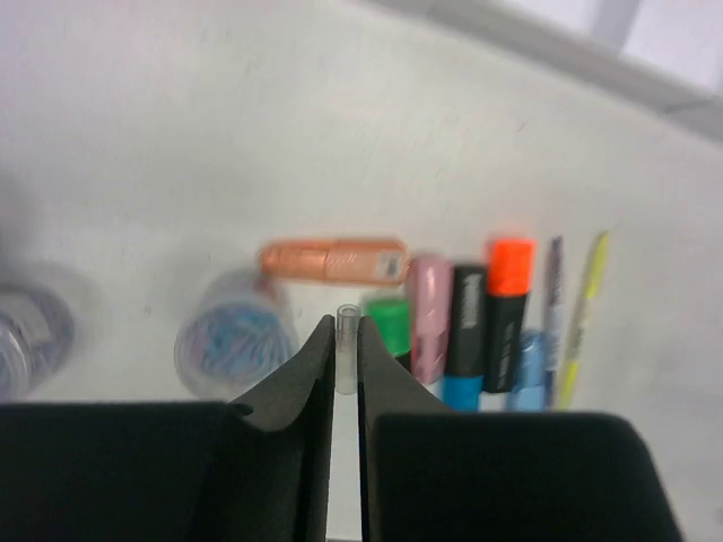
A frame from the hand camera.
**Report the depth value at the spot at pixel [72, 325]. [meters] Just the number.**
0.239

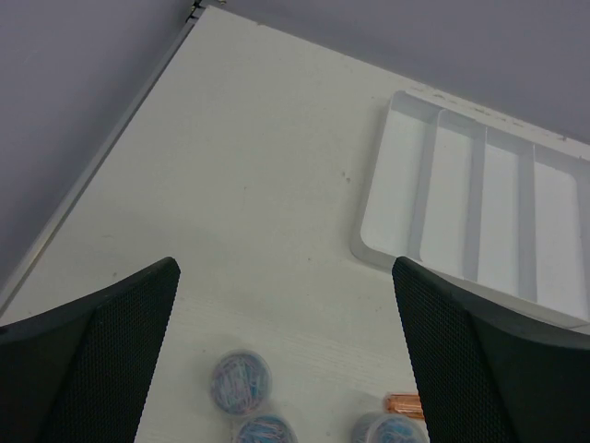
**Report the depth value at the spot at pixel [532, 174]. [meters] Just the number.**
0.541

